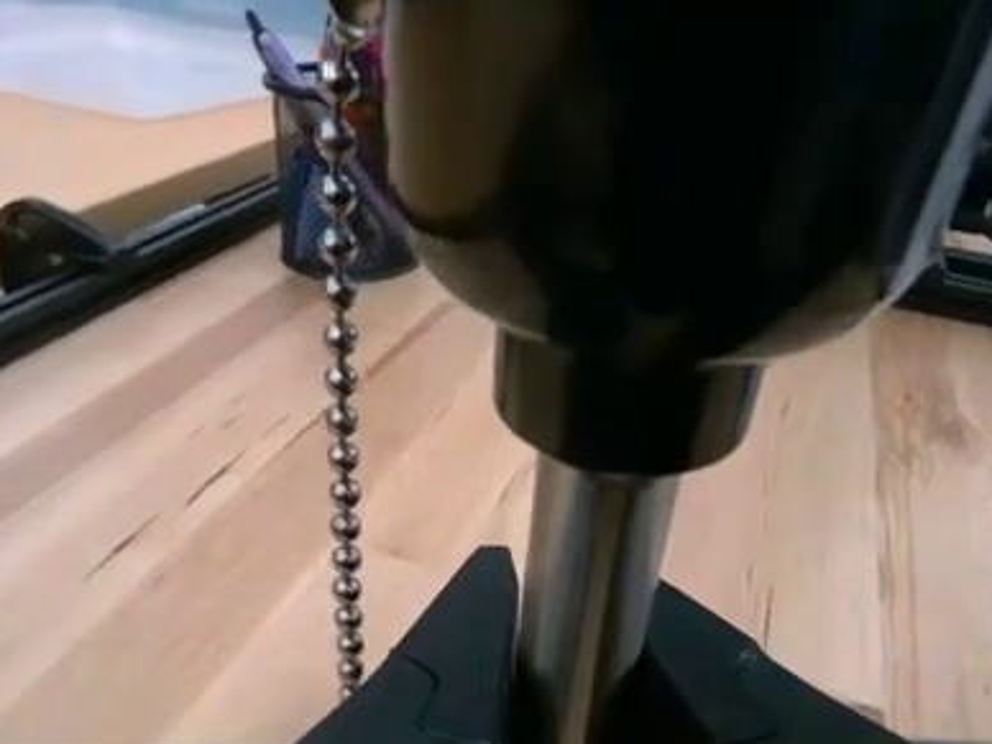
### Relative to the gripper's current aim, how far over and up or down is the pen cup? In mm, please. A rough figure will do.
left by 51, up by 8

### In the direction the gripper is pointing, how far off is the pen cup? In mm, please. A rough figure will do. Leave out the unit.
282

